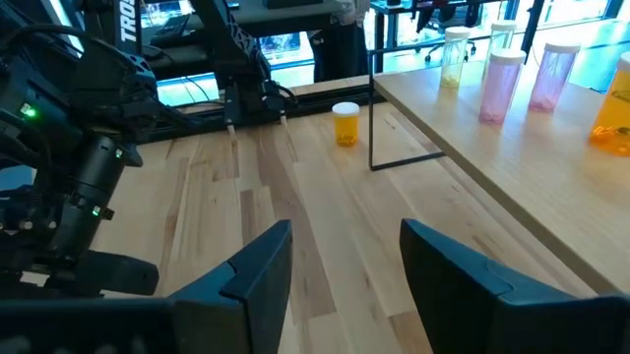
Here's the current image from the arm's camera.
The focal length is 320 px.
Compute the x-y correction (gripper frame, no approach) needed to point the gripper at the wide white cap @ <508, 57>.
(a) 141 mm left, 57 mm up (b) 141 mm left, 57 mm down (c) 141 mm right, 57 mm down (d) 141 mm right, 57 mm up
d
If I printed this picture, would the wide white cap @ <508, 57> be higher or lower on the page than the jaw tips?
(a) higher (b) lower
a
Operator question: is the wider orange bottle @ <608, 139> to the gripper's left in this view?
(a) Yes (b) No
b
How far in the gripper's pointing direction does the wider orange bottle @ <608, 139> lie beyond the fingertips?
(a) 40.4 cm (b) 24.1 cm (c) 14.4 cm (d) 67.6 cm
c
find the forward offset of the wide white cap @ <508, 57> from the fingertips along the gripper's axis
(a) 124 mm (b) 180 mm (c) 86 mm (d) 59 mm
b
